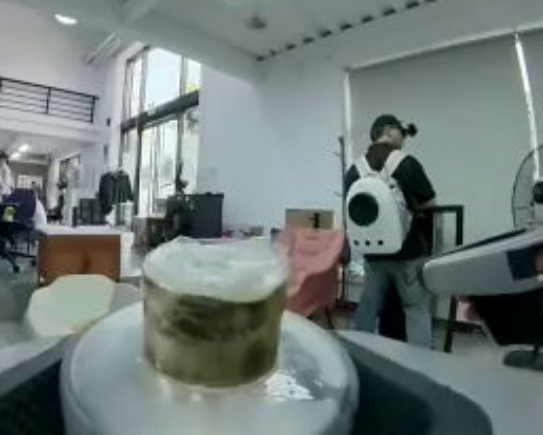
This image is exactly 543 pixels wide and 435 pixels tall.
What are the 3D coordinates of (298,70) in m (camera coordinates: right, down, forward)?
(0.381, -1.785, 3.702)

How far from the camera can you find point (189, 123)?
5.097 m

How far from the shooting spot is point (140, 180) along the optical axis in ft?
18.408

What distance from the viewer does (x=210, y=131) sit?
4608 mm

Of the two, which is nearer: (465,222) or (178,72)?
(465,222)

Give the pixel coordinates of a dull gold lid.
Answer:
(212,309)

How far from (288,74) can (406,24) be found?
4.963 feet

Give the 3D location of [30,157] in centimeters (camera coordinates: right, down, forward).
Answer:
(-462.7, -110.4, 499.1)

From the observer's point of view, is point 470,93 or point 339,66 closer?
point 470,93

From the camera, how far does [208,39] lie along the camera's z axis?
3.228 m

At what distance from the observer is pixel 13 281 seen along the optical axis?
2099 millimetres

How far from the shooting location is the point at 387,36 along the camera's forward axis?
3027 millimetres

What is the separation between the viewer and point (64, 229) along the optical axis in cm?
216.5

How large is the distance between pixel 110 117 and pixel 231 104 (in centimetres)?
267.0

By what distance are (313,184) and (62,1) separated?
10.412ft

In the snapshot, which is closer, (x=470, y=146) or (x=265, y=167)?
(x=470, y=146)

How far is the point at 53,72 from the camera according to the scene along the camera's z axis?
4579 mm

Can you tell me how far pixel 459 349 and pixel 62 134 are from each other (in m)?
6.476
